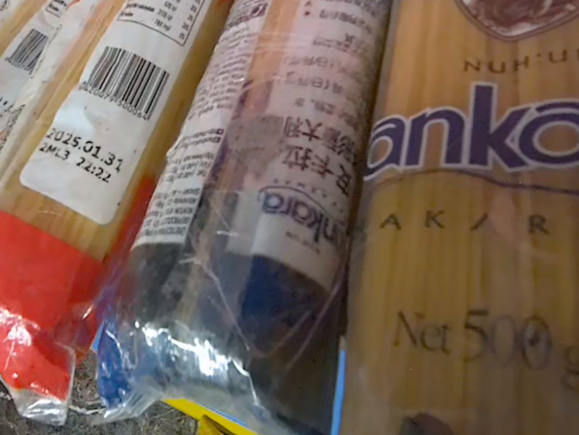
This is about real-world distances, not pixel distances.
[INFO] est. distance the spot at x=368, y=252 to the spot at x=48, y=389: 106 millimetres
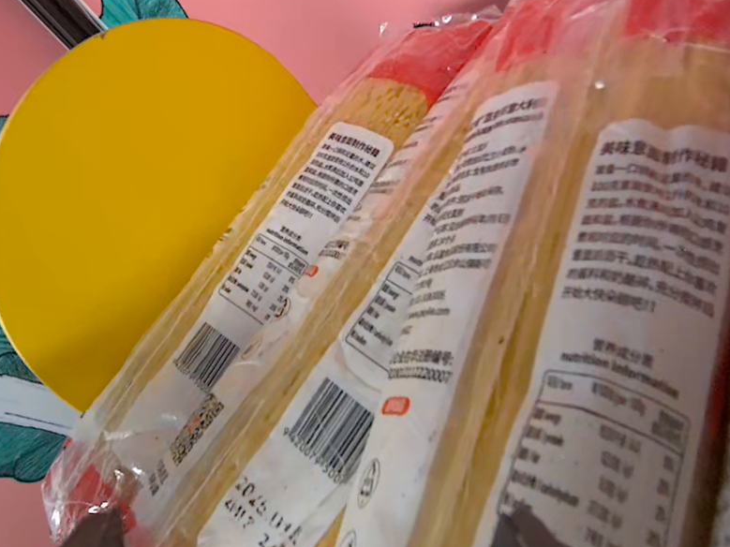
[INFO] est. distance the spot at x=305, y=133 to the spot at x=425, y=273: 137 millimetres
